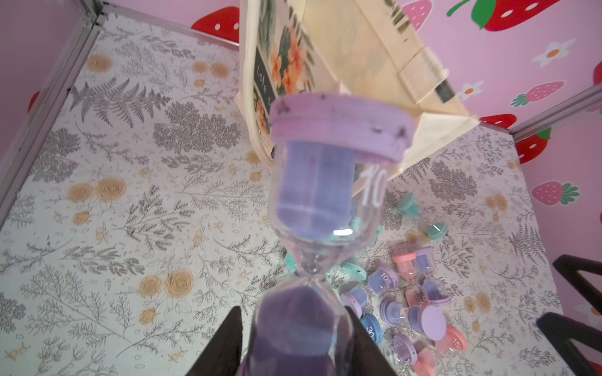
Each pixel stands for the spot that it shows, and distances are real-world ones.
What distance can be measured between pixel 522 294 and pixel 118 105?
916 mm

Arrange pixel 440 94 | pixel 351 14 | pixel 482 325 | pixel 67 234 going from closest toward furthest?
1. pixel 440 94
2. pixel 351 14
3. pixel 67 234
4. pixel 482 325

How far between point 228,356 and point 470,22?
0.641 metres

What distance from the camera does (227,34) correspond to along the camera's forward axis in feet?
1.600

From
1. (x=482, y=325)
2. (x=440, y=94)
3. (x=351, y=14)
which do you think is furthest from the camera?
(x=482, y=325)

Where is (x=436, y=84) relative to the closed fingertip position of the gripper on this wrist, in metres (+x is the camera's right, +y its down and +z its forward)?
(0.142, -0.153, 0.113)

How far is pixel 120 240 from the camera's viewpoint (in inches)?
12.65

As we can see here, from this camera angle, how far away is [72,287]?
292 mm

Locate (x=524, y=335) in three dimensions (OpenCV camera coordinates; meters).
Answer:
(0.492, 0.280, 0.446)

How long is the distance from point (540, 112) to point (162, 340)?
103.3 centimetres

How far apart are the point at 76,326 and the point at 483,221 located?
791mm

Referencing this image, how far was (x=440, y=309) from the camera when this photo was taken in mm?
419

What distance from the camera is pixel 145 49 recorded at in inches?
16.74

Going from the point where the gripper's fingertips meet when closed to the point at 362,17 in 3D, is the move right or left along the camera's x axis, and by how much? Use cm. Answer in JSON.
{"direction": "right", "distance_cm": 8.9}

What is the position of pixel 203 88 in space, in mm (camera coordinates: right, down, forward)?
(-185, -204, 430)

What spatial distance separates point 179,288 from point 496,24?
0.750 m

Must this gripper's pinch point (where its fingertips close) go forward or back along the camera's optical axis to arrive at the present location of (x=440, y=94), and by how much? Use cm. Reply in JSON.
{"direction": "forward", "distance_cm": 11.2}

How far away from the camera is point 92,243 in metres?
0.312

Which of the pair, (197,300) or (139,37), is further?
(139,37)

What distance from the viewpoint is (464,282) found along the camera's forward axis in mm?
448

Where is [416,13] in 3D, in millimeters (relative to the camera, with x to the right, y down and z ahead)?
(245, -339, 420)

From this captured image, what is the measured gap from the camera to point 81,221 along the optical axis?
1.038 feet

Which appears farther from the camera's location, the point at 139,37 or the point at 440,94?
the point at 139,37

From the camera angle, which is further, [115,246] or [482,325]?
[482,325]

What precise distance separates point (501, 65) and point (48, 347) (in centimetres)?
96.3

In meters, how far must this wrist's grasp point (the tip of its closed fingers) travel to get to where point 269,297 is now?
0.023

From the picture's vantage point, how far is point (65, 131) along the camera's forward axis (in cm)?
34.8
